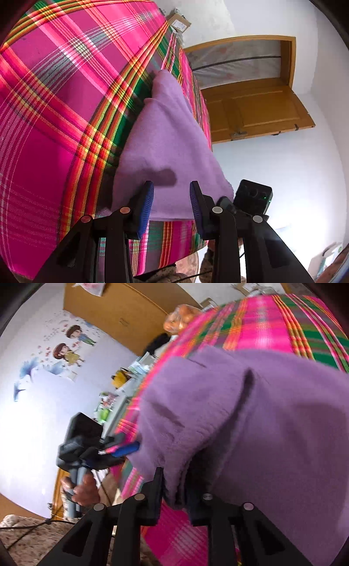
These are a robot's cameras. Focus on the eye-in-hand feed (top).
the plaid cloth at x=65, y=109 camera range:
8 centimetres.
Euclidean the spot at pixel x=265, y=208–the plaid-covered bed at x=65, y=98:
33 centimetres.
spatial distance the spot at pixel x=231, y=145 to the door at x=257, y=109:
57 centimetres.
